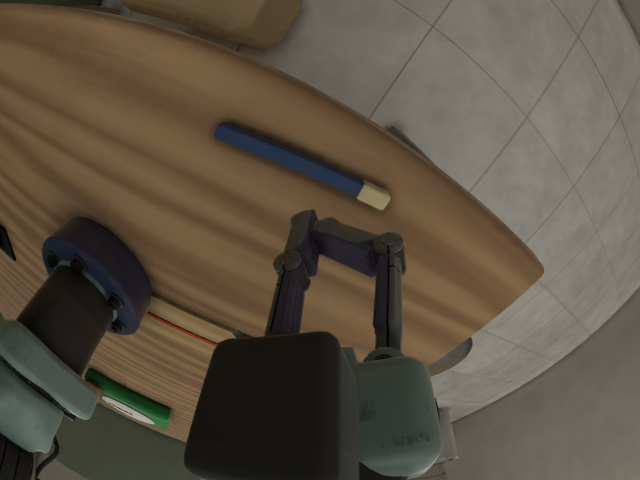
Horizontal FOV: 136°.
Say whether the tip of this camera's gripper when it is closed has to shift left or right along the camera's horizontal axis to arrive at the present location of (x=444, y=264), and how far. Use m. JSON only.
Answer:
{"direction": "right", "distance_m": 0.119}

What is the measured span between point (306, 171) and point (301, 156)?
0.038 ft

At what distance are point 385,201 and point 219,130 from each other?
0.435 ft

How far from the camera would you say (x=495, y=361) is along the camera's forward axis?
1.78 m

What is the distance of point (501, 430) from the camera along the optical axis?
2128mm

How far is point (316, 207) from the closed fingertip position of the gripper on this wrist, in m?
0.09

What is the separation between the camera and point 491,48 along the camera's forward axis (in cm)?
62.4

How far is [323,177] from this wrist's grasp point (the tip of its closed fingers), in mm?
74

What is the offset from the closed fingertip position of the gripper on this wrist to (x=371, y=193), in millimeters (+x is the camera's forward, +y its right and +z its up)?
(65, 33, 32)

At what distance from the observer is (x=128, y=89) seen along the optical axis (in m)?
0.16

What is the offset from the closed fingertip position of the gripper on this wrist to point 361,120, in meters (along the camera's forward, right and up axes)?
(0.051, 0.025, 0.084)

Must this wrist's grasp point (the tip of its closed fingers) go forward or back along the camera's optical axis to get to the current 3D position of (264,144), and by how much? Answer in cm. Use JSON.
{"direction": "forward", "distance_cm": 4.7}

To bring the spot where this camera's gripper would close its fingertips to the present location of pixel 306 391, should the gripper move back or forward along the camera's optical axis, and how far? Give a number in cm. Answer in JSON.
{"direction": "back", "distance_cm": 9.8}

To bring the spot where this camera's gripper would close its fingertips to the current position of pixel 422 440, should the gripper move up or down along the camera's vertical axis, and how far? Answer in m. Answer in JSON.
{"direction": "down", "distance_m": 0.039}

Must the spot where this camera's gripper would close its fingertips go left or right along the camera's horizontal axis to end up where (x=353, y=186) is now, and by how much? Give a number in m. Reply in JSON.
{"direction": "right", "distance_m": 0.019}

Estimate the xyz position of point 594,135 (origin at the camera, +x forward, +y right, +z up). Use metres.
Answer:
(0.711, 1.278, 0.486)

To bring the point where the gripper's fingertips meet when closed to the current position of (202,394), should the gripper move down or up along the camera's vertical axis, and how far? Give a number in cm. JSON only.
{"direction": "down", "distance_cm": 2.6}

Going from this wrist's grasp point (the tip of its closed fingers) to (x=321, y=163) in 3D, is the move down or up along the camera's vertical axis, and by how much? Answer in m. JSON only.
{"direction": "up", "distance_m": 0.053}

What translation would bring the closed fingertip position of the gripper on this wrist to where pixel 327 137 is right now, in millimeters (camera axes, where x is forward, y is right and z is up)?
(55, 0, 71)
